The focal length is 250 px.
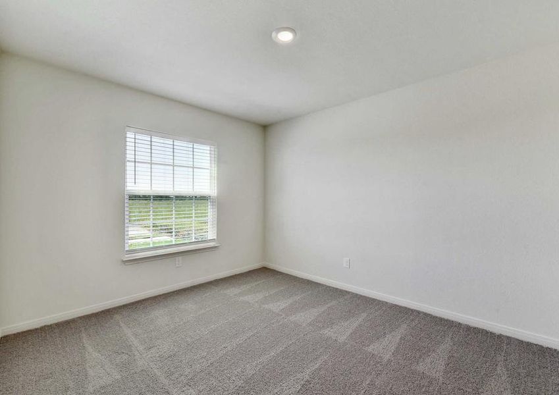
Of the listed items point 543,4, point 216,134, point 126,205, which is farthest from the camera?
point 216,134

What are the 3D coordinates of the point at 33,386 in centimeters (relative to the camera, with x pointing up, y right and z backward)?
(-124, -161, -165)

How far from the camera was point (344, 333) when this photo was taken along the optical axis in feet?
7.63

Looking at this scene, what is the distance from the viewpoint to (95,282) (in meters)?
2.71

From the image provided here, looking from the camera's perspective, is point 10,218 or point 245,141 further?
point 245,141

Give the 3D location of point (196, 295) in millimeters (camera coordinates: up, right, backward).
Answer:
(-1232, -1046, -3188)

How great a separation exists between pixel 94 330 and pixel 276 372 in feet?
5.81

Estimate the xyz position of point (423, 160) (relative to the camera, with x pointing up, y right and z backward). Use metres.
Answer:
(0.40, 1.58, -2.76)

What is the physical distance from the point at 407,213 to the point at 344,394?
1.96 m

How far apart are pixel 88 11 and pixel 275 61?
1422 millimetres

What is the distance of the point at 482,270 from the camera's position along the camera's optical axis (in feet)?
7.91

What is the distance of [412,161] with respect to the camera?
2846 millimetres

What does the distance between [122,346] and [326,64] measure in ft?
10.1

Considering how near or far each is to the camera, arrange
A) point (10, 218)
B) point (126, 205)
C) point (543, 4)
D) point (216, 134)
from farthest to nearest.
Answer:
1. point (216, 134)
2. point (126, 205)
3. point (10, 218)
4. point (543, 4)

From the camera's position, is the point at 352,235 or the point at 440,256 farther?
the point at 352,235

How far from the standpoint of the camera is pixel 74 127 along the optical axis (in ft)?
8.41

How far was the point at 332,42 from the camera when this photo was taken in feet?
6.80

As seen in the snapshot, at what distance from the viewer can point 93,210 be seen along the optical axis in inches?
106

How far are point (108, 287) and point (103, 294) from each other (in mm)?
85

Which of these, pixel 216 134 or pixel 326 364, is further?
pixel 216 134

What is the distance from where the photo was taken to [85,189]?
2.64m

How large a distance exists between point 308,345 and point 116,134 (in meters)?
2.93

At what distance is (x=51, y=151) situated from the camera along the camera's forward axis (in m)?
2.44
